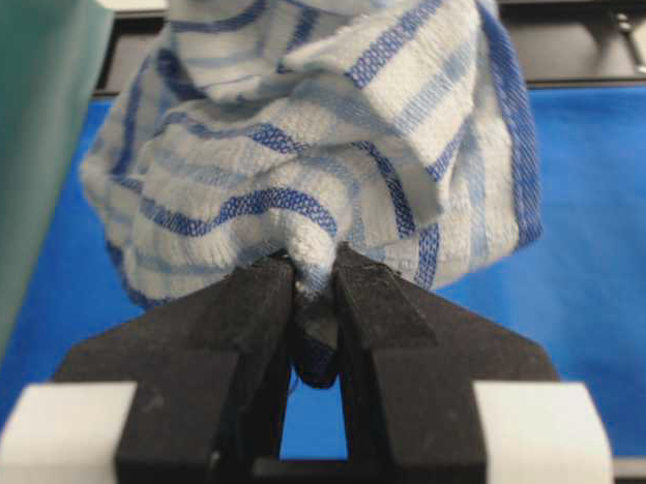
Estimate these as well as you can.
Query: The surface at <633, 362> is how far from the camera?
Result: About 9.0 cm from the camera.
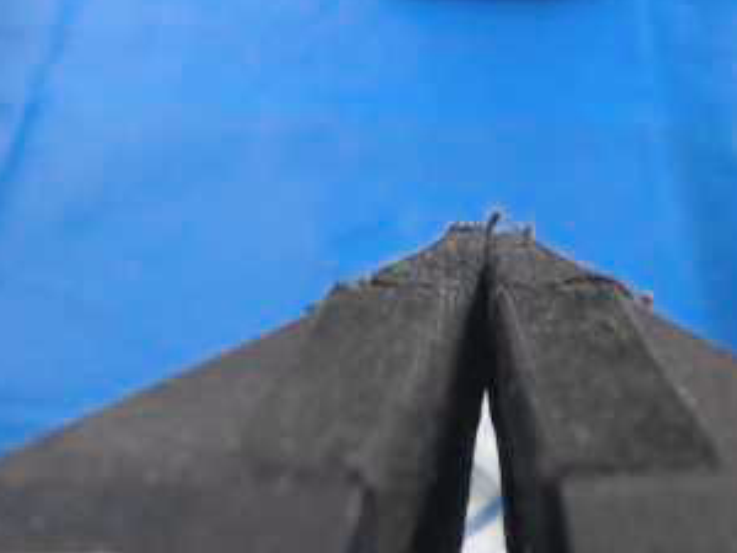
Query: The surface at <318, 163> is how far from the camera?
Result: About 63.9 cm from the camera.
